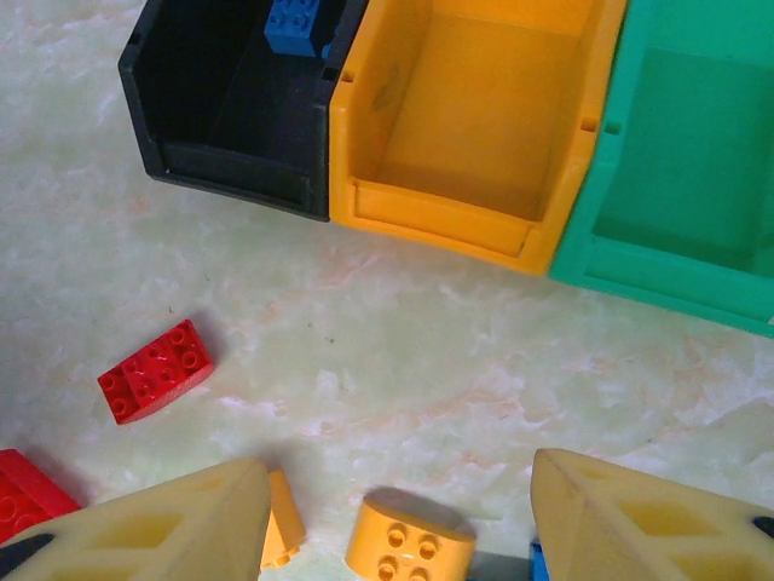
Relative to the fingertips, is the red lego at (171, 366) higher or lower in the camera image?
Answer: Higher
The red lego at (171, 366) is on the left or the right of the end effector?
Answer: Left
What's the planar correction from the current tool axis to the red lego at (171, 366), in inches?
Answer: Left 5.0 inches and down 3.1 inches
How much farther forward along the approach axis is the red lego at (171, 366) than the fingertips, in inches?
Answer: Approximately 6.2 inches
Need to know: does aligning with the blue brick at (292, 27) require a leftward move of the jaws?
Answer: Yep
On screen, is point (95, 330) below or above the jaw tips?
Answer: Above
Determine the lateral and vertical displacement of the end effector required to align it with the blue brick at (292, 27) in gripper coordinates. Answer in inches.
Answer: Left 2.6 inches and up 4.0 inches
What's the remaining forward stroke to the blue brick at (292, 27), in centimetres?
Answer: Approximately 28.0 centimetres
